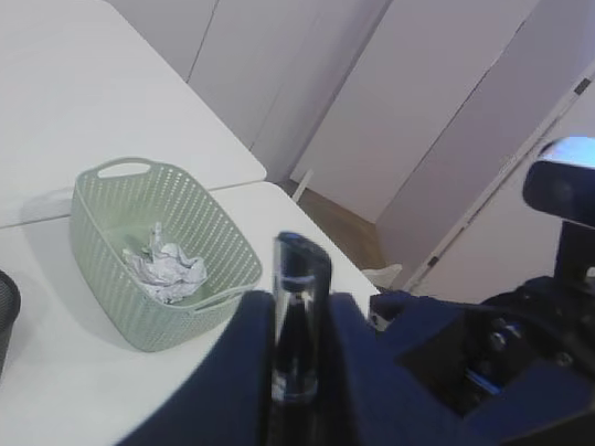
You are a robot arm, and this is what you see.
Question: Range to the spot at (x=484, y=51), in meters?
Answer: 1.827 meters.

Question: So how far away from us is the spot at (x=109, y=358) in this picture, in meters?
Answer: 0.544 meters.

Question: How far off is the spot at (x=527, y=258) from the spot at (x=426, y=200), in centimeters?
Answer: 40.5 centimeters.

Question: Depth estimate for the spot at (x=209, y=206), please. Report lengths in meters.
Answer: 0.654 meters.

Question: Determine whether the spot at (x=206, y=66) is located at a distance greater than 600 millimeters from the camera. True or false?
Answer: True.

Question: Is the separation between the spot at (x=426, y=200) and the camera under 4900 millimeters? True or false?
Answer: True.

